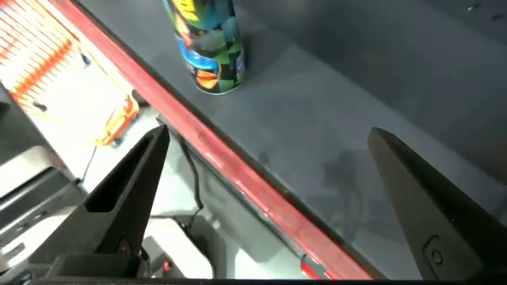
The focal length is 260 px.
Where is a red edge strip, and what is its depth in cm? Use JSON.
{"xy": [289, 220], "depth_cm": 27.1}
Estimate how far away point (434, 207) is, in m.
0.08
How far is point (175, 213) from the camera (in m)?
1.23
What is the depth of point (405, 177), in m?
0.10
